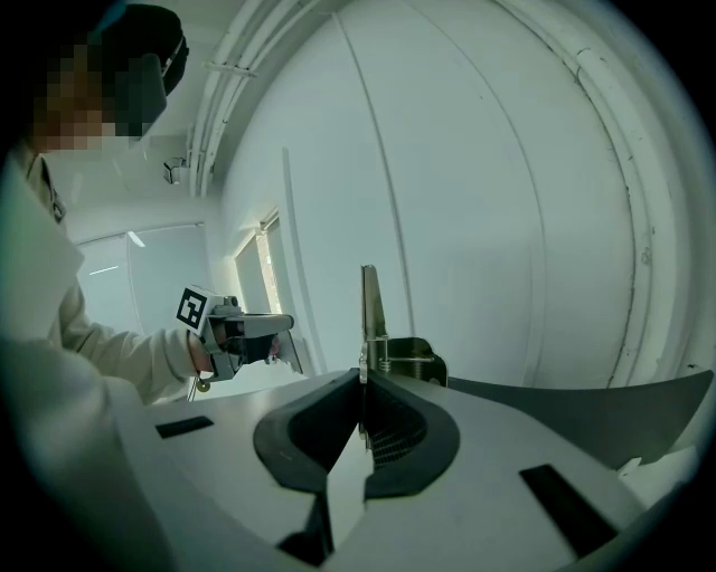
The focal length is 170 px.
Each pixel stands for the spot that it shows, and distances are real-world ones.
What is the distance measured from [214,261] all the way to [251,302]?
1001 millimetres

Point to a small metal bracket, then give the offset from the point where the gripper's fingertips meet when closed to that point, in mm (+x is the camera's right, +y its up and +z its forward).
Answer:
(411, 360), offset (44, -2, 8)

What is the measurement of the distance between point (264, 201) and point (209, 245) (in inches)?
76.28

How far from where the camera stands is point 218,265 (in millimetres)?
2126

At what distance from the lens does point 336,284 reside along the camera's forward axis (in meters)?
0.63

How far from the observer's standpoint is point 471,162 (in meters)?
0.28

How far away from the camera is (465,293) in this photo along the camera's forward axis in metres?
0.35

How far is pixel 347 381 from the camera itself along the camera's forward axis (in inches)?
3.50

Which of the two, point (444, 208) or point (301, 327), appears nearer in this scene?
point (444, 208)

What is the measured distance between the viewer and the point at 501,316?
29.9cm

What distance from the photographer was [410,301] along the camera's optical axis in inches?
17.63

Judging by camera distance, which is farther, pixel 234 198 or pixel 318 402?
pixel 234 198

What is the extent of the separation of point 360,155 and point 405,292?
1.453ft

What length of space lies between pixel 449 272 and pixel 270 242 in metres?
1.42

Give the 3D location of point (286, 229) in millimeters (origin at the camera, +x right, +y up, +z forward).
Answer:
(-354, 267, 750)

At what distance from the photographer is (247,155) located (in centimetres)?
109.3

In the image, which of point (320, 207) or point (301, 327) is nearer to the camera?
point (320, 207)

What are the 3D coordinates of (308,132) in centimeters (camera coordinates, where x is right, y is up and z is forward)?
(-23.2, 68.1, 57.8)
